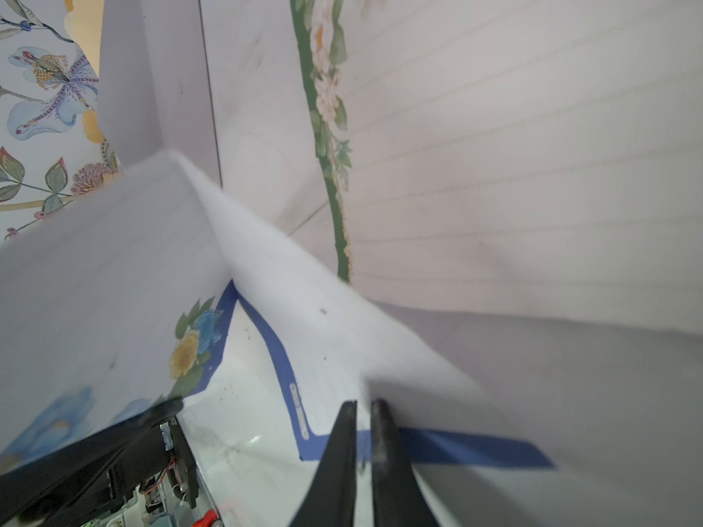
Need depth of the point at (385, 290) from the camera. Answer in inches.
The depth is 3 inches.
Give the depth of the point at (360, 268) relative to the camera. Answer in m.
The point at (360, 268) sits about 0.09 metres away.
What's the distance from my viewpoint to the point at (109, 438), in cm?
Maybe 10 centimetres.
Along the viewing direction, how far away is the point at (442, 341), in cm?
The point at (442, 341) sits about 8 centimetres away.
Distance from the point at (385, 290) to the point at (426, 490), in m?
Roughly 0.06 metres.
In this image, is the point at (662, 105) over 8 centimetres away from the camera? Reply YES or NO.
NO
